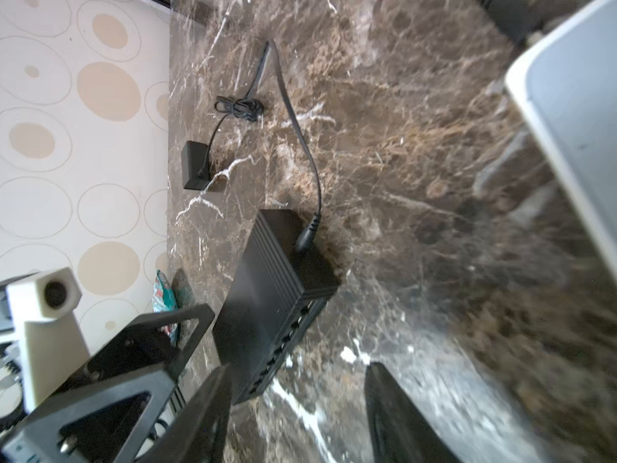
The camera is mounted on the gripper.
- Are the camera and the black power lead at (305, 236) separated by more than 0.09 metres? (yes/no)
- yes
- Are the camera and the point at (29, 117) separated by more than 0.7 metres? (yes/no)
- no
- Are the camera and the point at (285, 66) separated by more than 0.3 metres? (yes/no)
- no
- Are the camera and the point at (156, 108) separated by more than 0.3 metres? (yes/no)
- yes
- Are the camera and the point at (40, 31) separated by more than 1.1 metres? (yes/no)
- no
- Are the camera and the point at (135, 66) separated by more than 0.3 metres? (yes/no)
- yes
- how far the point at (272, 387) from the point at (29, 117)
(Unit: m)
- about 0.599 metres
